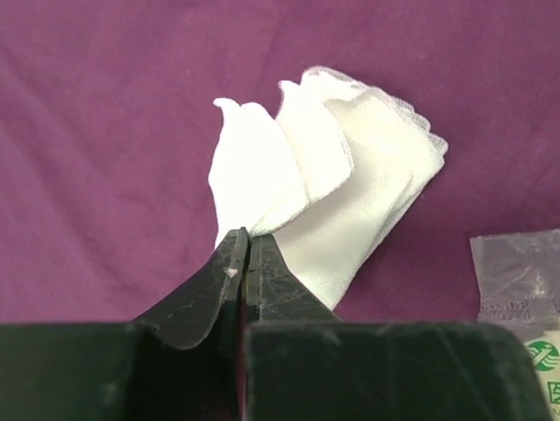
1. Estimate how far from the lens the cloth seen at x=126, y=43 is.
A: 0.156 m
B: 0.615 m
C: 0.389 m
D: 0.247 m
D
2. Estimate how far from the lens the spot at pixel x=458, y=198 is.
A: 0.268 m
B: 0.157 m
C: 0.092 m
B
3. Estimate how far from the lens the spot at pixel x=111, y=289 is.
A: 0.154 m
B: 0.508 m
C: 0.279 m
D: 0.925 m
C
